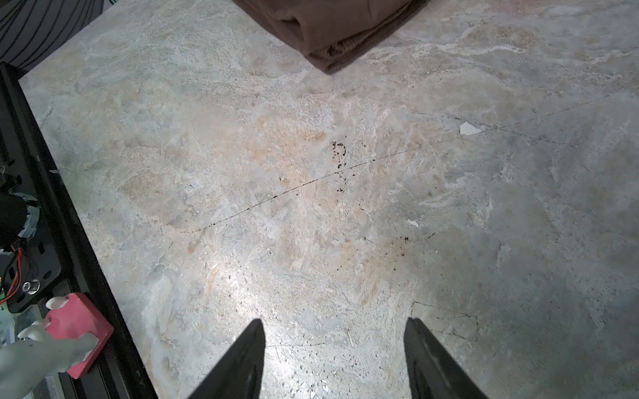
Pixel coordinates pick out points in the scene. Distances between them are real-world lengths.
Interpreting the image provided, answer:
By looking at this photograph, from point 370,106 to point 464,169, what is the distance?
11.9cm

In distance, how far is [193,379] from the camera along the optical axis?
237 millimetres

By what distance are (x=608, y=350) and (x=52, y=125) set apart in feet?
2.224

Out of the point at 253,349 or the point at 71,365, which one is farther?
the point at 71,365

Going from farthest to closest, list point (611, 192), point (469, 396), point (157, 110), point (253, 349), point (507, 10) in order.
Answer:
1. point (157, 110)
2. point (507, 10)
3. point (611, 192)
4. point (253, 349)
5. point (469, 396)

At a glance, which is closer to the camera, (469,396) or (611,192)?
(469,396)

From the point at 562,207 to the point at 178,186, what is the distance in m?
0.402

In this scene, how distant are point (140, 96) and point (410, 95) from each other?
1.202ft

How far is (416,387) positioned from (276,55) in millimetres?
351

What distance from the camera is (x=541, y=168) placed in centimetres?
21.8

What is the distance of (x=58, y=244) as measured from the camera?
302mm

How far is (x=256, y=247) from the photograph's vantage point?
0.257 meters

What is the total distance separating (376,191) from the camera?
0.806ft

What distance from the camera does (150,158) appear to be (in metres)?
0.318

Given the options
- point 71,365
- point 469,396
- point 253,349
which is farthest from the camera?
point 71,365

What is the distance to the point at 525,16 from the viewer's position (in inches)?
10.29

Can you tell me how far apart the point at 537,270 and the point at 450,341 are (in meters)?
0.096

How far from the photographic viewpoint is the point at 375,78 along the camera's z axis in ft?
0.920

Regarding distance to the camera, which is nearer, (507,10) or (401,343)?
(401,343)

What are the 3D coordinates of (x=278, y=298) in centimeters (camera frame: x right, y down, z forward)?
(-3.9, 9.1, 23.9)

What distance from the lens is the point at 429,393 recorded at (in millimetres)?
78

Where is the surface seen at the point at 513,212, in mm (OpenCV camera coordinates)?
(182, 12, 214)

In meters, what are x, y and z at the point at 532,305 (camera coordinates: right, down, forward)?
(0.181, 0.084, 0.193)
